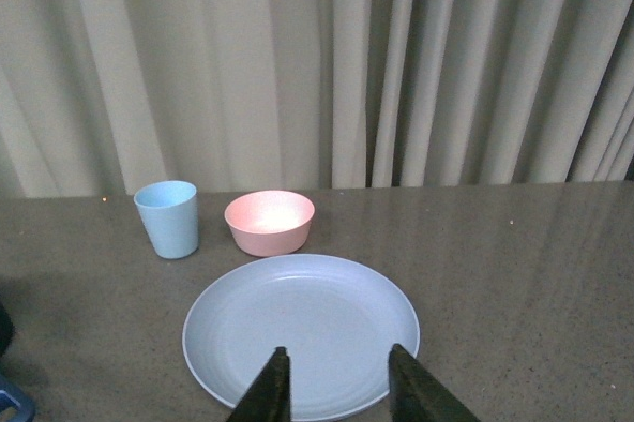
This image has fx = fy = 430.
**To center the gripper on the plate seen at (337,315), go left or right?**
Right, judging by the image.

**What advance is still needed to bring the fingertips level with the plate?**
Close to 28.1 centimetres.

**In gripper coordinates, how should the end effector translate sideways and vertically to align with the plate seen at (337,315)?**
You'd move 2.7 centimetres to the right and 20.2 centimetres down.

